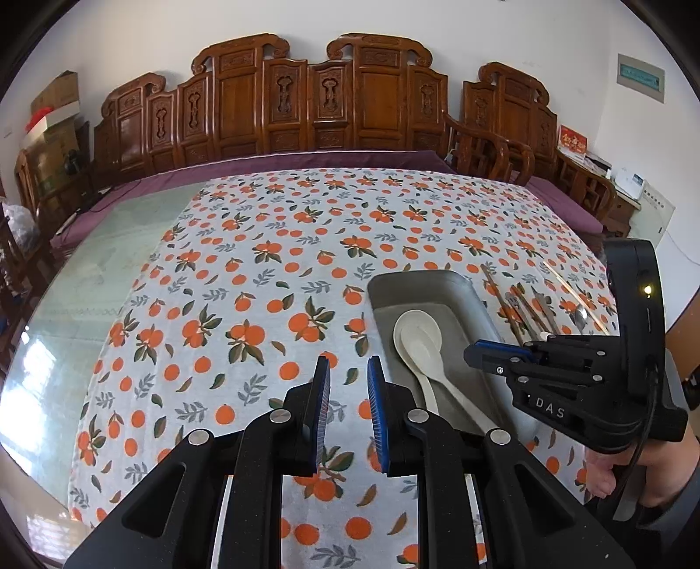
Estimate the distance that separates the surface at <263, 155> and the surface at <393, 206>. Reply in plain English.
=> Straight line: 38.5 inches.
Measure how far the surface at <531, 282> and the surface at <500, 323> are from each other. Reply in plain English.
=> 5.3 inches or so.
What is the depth value of the surface at <393, 206>? Reply in plain English.
=> Somewhere near 20.3 inches.
Can you tell how far the surface at <500, 323> is from the camera? Reply in plain English.
=> Roughly 12.4 inches.
In three-dimensional space, how far apart are the surface at <408, 94> and the surface at <567, 391>? Reply in plain English.
=> Somewhere around 55.8 inches.
Okay, the surface at <531, 282> versus the surface at <408, 94>: which one's closer to the camera? Reply in plain English.
=> the surface at <531, 282>
Which has the larger depth value, the surface at <567, 391> or the surface at <263, 155>? Reply in plain English.
=> Looks like the surface at <263, 155>.
Distance of the surface at <443, 185> from the lens? Reply in plain English.
=> About 24.4 inches.
